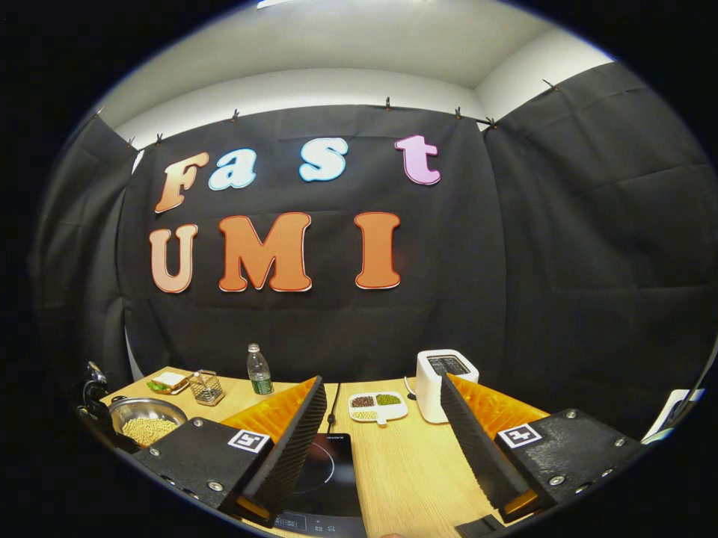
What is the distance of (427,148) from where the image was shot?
98.2 centimetres

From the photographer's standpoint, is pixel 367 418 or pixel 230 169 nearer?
pixel 367 418

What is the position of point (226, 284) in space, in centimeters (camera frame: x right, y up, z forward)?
(-53.5, -6.6, 86.0)

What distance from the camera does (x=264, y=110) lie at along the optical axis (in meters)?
1.013

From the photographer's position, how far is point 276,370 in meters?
0.860

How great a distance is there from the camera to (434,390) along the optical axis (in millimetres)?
454

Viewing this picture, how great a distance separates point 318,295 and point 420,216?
547mm

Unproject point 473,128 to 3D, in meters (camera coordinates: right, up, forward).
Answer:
(0.628, 0.930, 1.029)

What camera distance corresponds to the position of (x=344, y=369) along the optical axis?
876mm

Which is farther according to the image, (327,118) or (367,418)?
(327,118)

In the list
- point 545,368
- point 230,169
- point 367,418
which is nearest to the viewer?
point 367,418

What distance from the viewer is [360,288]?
906mm

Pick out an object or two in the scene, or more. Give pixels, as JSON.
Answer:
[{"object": "cooktop", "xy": [324, 478]}]

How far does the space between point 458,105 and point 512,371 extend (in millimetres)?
1796

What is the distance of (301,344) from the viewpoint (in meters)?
0.879

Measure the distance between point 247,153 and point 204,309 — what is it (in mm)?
798

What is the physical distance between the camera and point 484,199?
3.170ft

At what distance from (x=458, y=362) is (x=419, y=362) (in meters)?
0.106
